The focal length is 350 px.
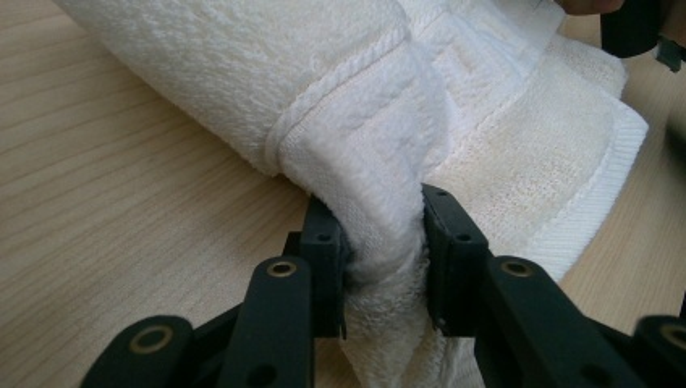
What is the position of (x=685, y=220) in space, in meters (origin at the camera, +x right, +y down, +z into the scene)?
(0.205, 0.016, 0.210)

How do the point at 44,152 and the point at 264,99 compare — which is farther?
the point at 44,152

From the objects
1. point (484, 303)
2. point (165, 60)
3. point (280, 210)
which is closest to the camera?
point (484, 303)

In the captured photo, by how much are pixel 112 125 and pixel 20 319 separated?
6.5 cm

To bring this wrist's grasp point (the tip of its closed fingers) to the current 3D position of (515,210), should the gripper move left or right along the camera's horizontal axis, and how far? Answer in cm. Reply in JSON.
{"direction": "right", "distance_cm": 4.6}

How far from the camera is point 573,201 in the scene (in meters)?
0.130

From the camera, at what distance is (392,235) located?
82 millimetres

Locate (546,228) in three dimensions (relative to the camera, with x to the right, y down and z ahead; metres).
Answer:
(0.067, 0.011, 0.116)

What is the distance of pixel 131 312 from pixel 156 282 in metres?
0.010

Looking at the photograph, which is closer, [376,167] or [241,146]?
[376,167]

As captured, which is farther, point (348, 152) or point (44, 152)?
point (44, 152)

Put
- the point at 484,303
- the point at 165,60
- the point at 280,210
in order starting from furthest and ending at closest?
1. the point at 280,210
2. the point at 165,60
3. the point at 484,303

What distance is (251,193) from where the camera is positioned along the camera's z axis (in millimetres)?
126

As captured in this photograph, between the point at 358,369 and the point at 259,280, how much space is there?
4.0 centimetres

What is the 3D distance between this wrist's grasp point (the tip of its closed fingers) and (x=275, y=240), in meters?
0.035

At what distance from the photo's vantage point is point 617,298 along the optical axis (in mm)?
168

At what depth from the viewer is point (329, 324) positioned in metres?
0.079

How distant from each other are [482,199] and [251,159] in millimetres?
74

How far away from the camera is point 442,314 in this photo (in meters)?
0.081

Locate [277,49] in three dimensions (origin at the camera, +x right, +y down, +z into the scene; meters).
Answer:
(-0.016, -0.035, 0.084)

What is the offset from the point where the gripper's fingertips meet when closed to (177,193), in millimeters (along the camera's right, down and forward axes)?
(-66, -8, 5)

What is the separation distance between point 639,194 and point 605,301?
0.086 m

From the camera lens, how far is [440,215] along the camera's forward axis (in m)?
0.084

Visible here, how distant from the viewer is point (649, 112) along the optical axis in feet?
0.847

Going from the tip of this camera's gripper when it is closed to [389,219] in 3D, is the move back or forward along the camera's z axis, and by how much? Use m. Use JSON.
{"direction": "back", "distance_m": 0.031}

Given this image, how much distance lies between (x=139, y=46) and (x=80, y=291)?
6.9cm

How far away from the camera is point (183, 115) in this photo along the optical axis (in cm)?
13.3
